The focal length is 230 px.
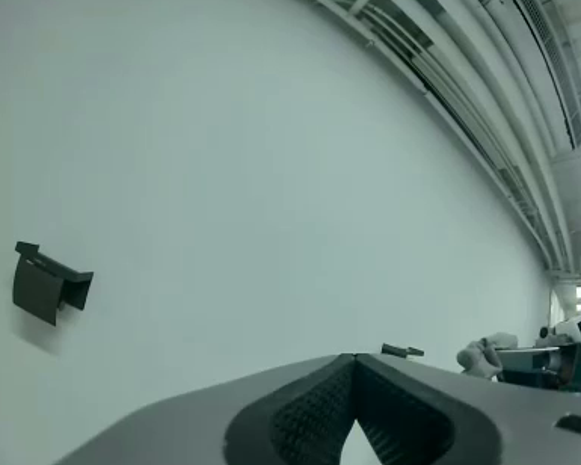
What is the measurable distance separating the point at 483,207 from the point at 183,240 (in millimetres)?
1843

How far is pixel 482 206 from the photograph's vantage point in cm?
128.6

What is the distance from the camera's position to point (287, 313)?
0.672m

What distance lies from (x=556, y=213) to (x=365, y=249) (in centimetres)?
229.3

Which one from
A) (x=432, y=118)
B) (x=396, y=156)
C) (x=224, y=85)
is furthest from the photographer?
(x=432, y=118)

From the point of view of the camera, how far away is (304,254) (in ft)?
2.377

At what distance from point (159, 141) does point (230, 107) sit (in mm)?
239

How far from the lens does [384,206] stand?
2.917 feet

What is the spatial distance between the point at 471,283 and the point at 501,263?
2.114 feet

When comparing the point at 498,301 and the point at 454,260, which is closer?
the point at 454,260

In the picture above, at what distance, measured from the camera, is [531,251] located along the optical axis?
1806 millimetres

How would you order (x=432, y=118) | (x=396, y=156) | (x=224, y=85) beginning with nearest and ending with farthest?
(x=224, y=85) → (x=396, y=156) → (x=432, y=118)

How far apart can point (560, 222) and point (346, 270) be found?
8.451ft

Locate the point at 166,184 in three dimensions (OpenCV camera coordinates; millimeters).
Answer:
(-333, -126, 603)

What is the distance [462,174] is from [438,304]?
917 mm

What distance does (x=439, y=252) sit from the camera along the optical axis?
1.003m

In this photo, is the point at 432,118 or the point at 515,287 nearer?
the point at 432,118

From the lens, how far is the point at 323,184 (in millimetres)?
791

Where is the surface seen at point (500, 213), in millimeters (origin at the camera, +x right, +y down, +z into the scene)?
(1771, -193, 1423)

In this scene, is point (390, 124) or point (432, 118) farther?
point (432, 118)

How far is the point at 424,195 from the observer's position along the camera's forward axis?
1.015 meters

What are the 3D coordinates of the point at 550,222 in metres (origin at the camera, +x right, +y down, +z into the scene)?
(2.664, -0.153, 1.410)

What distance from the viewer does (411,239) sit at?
0.928 meters
